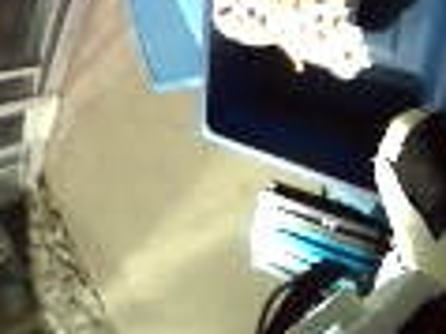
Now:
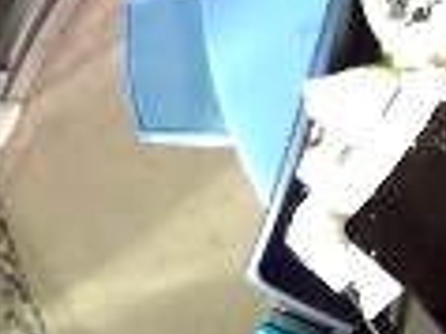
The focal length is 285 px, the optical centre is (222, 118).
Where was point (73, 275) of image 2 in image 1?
[123, 249]
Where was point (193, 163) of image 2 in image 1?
hidden
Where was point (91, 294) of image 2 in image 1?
[142, 264]
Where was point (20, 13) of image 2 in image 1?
[43, 10]
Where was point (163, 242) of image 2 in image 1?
[199, 199]
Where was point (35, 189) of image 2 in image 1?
[81, 172]
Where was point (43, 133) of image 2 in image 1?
[80, 117]
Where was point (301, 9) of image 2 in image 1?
out of view
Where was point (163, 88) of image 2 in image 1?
[167, 39]
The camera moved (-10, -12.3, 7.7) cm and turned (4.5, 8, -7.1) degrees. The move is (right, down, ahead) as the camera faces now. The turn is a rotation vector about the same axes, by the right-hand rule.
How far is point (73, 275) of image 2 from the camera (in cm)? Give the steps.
Same point in image 1: (123, 249)
Lens distortion: too large to triangulate
Depth by eye ≈ 228.3 cm
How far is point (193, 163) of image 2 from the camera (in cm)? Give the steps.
Same point in image 1: hidden, so can't triangulate
Depth by eye ≈ 137.5 cm
